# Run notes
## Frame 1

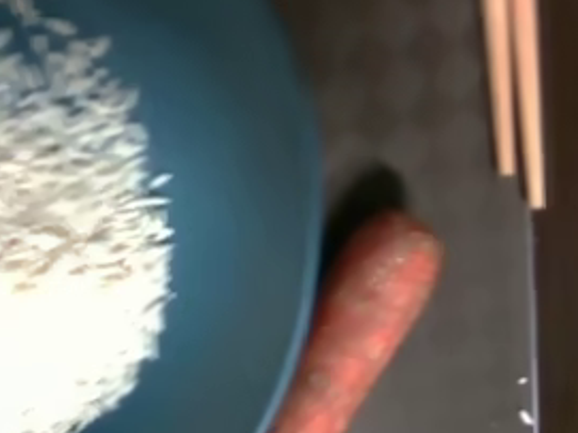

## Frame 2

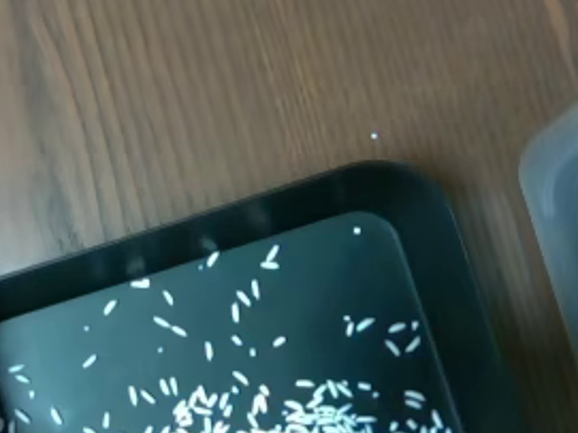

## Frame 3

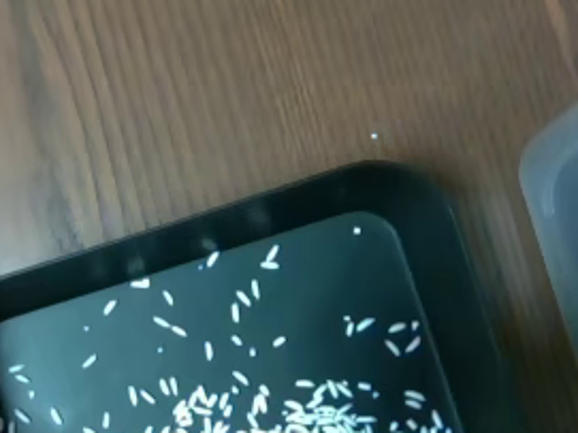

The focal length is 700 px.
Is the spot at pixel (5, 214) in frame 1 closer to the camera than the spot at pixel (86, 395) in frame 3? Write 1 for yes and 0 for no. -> 1
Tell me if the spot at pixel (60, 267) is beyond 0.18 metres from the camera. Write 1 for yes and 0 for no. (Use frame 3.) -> 1
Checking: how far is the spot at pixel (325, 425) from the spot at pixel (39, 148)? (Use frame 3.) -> 0.149 metres
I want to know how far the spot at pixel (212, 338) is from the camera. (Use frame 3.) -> 0.250 metres
